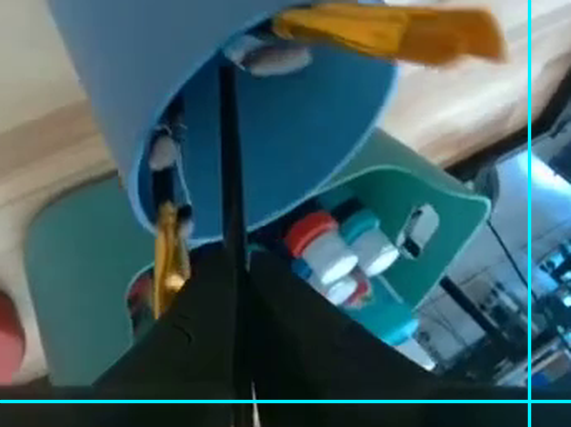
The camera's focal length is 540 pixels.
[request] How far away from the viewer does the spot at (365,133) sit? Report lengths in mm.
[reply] 180 mm
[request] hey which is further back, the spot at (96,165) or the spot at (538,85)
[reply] the spot at (538,85)
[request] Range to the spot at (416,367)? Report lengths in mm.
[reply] 68 mm
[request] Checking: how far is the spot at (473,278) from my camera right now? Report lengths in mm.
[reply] 3766 mm
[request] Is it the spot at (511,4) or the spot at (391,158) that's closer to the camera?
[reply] the spot at (391,158)
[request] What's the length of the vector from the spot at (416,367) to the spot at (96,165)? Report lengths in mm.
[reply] 258 mm
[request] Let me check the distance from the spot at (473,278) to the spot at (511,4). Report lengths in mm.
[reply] 3540 mm
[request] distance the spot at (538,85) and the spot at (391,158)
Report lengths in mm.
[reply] 335 mm
